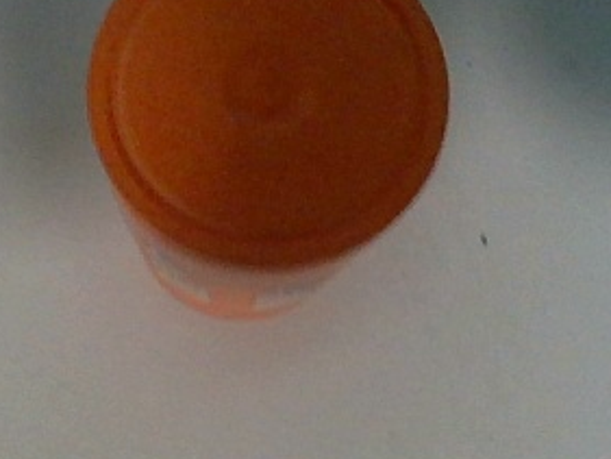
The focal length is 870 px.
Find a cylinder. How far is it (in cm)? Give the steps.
Position in the image: (268, 116)
Opposite edges: (111, 181), (423, 13)
Size in pixels = sqrt((423 - 111)^2 + (181 - 13)^2) = 354 px
Actual size: about 4.7 cm
Distance = focal length * actual size / size in pixels = 870 * 4.7 / 354 = 11.6 cm
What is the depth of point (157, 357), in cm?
18.8
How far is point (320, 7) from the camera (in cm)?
11.3
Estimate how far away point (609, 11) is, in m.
0.207
